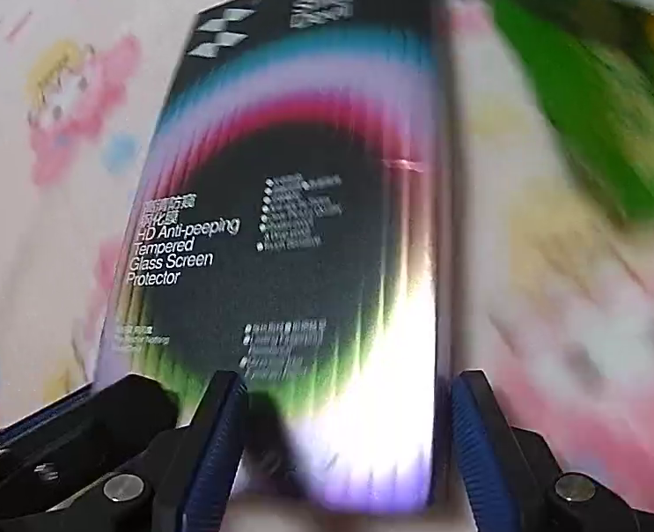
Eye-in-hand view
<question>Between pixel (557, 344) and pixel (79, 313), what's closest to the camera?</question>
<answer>pixel (557, 344)</answer>
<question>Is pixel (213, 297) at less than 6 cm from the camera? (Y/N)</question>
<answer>N</answer>
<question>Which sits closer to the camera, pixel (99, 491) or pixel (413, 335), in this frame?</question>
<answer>pixel (99, 491)</answer>
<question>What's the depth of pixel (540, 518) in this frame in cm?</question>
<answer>7.2</answer>
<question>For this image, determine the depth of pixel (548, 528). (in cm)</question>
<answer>7.1</answer>
